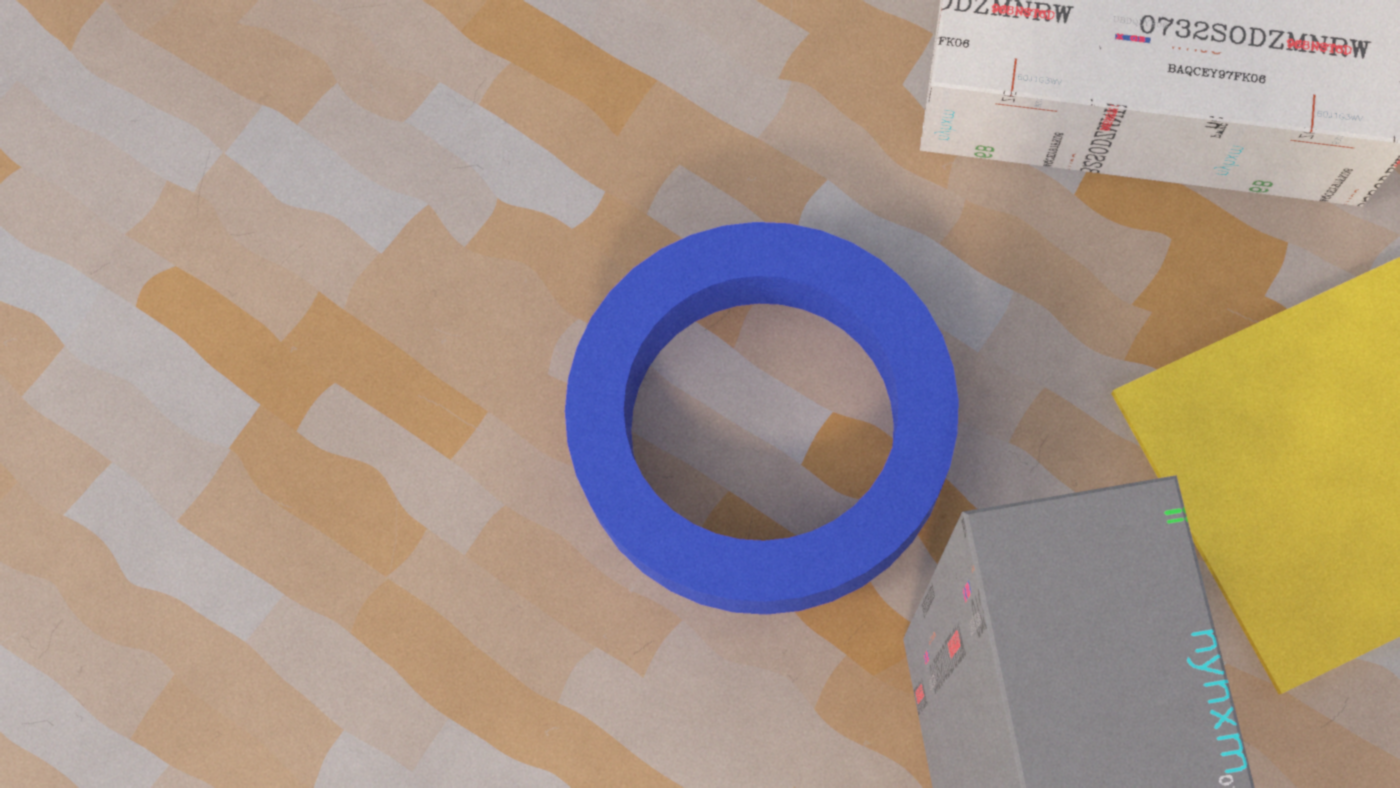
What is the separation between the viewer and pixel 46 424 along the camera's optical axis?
1.642 ft

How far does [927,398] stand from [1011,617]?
169mm

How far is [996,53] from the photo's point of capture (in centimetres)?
46.8

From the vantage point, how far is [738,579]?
453 millimetres

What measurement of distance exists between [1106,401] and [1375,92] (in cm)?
11.1

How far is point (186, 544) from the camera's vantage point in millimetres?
488

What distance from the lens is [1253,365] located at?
48.3 centimetres

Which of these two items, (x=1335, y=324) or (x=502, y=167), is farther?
(x=502, y=167)

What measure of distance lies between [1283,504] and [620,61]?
9.32 inches

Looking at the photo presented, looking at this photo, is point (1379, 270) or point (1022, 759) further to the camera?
point (1379, 270)

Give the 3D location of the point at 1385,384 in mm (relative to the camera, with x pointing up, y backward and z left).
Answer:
(3, -479, -195)

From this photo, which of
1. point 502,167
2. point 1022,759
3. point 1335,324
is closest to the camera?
point 1022,759

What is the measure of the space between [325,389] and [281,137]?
0.084 m

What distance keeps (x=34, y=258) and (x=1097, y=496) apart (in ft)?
1.156

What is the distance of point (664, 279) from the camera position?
0.477 m

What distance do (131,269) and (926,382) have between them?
0.797ft

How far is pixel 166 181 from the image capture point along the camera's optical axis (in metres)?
0.520

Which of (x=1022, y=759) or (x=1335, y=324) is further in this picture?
(x=1335, y=324)

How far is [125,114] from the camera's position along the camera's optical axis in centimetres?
52.8

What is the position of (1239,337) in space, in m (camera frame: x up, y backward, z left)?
(0.016, -0.485, -0.155)

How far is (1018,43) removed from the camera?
46.9cm

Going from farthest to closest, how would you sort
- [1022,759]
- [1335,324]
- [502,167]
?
[502,167] → [1335,324] → [1022,759]

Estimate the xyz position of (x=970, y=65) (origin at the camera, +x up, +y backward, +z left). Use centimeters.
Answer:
(9.1, -46.8, -7.5)
